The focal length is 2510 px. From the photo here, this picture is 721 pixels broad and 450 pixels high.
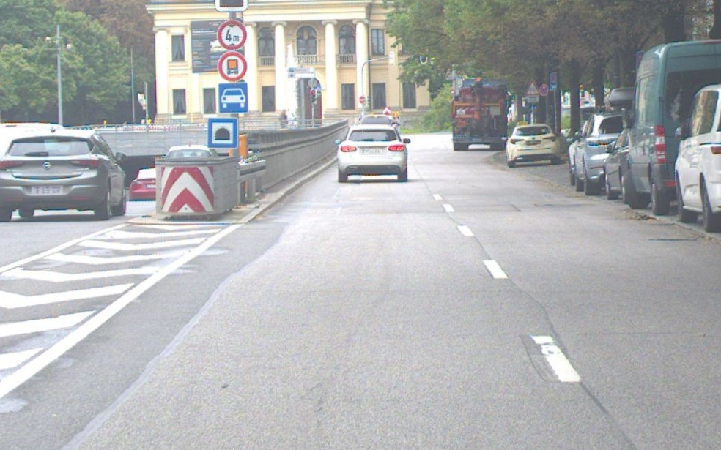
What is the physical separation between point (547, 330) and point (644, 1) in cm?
4976

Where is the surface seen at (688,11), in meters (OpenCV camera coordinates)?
(8.35, -5.41, 63.70)

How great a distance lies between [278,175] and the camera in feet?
156

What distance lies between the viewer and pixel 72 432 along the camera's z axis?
12270 millimetres

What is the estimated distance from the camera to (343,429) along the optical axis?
12.3 m

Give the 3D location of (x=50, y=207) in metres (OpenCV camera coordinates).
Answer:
(-4.76, -0.27, 38.71)

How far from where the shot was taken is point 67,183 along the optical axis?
126 feet

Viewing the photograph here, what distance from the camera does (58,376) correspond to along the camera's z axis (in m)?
15.0

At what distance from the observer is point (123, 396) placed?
1396 cm

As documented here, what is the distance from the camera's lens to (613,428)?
12.4 metres

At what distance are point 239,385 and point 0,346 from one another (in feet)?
10.7

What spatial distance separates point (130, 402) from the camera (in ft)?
44.3

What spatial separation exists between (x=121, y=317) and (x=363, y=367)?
4.07 metres

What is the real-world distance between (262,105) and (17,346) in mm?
31680

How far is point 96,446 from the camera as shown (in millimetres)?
11818

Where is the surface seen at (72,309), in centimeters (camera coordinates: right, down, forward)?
(-230, 67, 2013)
